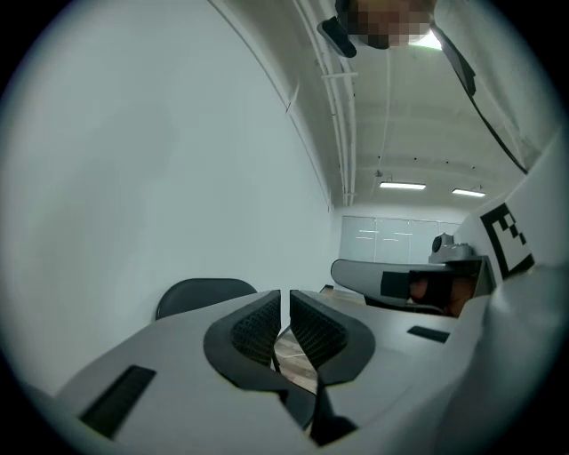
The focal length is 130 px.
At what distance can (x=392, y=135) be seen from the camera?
2.001m

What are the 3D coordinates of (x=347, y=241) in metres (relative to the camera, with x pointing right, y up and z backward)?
(1.780, -0.412, -3.578)

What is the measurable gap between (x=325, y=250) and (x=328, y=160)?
6.403 ft

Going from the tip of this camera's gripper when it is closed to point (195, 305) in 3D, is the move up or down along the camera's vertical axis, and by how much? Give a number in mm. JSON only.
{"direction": "down", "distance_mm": 200}

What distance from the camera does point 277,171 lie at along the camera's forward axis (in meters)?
0.884

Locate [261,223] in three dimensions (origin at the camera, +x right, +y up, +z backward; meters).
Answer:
(-0.130, 0.019, -0.777)

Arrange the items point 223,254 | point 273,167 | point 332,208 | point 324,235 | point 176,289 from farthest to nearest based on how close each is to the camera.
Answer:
point 332,208 > point 324,235 > point 273,167 > point 223,254 > point 176,289

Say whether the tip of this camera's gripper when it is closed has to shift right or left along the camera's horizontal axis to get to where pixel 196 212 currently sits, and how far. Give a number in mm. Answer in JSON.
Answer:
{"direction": "left", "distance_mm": 314}

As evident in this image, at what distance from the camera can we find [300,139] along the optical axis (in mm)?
1199

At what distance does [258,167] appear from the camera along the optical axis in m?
0.699

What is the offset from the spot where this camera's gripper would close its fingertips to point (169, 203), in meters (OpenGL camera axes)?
(-0.357, 0.123, -0.223)

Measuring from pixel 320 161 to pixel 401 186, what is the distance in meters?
2.153

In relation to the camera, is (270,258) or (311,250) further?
(311,250)

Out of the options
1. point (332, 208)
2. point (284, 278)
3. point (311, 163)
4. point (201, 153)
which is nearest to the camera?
point (201, 153)

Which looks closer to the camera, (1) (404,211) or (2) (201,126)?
(2) (201,126)

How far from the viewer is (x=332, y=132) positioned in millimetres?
2588

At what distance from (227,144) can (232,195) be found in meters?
0.226

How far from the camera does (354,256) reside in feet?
11.188

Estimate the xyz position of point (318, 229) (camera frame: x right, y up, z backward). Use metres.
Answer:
(0.552, -0.048, -2.104)

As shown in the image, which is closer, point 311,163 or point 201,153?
point 201,153

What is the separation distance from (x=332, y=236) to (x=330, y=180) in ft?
5.461

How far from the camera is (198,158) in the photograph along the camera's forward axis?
1.305 ft

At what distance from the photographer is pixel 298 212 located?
4.182ft

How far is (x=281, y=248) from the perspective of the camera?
102.1 cm

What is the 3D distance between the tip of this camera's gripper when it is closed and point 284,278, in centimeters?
107.5

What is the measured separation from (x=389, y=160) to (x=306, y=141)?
109.69 inches

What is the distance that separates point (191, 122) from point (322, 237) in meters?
2.397
